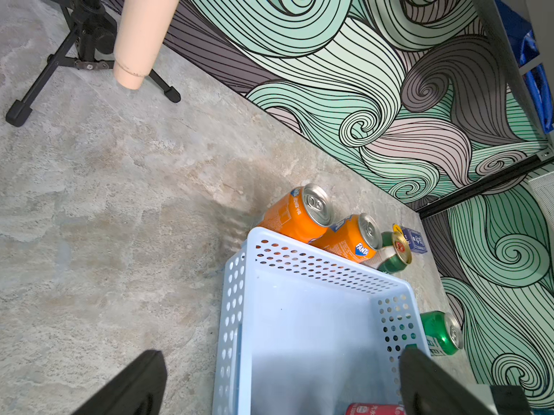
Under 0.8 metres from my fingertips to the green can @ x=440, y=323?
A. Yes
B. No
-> A
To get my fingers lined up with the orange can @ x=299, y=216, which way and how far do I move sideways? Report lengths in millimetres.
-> 20 millimetres to the right
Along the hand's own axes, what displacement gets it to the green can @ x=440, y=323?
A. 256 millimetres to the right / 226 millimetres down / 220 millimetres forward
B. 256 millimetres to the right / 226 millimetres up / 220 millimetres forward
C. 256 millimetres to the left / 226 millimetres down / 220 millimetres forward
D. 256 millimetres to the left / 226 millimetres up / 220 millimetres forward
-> A
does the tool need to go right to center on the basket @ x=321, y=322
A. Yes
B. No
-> A
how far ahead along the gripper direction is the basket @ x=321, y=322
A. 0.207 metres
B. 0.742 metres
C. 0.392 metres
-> A
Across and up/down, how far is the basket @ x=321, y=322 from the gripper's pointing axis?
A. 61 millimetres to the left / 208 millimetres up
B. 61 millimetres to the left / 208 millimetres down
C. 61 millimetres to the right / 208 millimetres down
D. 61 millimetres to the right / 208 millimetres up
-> C
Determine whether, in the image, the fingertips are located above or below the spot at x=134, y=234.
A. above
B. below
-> B
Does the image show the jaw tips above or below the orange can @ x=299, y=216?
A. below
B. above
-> A
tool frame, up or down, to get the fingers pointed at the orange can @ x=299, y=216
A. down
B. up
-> A
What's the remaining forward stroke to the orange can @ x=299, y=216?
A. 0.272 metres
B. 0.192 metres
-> B
